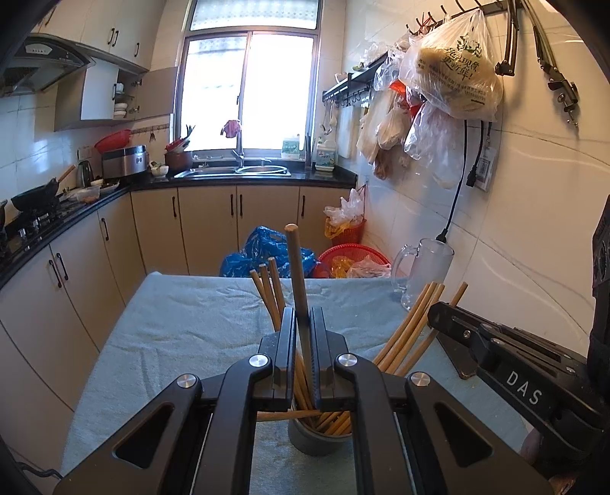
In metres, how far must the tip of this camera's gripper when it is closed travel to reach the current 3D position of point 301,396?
0.11

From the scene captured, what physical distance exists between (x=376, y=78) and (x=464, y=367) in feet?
3.02

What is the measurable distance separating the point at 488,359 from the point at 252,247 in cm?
89.2

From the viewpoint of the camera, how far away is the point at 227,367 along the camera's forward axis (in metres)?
0.31

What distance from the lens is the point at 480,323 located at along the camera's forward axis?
11.0cm

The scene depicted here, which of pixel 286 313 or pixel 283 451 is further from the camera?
pixel 283 451

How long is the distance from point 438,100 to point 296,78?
159.9 centimetres

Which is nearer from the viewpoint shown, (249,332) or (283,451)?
(283,451)

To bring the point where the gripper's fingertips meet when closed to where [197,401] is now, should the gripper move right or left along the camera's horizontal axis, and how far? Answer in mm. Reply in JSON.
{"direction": "left", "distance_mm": 34}

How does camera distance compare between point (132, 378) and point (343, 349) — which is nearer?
point (343, 349)

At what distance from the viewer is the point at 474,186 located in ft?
1.62

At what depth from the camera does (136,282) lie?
4.253 ft

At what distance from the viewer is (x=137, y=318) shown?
356 mm

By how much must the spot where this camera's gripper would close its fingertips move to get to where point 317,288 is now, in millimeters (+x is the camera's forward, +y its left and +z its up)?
(388, -33, -42)

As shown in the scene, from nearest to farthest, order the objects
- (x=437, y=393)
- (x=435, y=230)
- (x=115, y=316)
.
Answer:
1. (x=437, y=393)
2. (x=435, y=230)
3. (x=115, y=316)

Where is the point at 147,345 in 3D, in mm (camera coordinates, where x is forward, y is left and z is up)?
(310, 263, -154)

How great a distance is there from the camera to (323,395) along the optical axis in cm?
6.5

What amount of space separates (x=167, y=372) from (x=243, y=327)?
0.518 feet

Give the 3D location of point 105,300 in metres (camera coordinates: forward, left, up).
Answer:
(0.914, 1.070, -0.252)

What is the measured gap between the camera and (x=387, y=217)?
3.292 ft

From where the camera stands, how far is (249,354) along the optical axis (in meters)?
0.34

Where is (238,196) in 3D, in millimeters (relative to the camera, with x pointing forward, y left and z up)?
(1303, 379, 335)

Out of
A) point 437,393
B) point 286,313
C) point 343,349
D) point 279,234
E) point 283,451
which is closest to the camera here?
point 437,393

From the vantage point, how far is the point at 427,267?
0.42 m

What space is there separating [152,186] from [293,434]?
146.5 cm

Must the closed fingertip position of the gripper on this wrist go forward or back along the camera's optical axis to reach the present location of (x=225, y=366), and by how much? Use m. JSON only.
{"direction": "forward", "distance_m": 0.181}

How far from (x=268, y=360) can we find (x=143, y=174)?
5.732ft
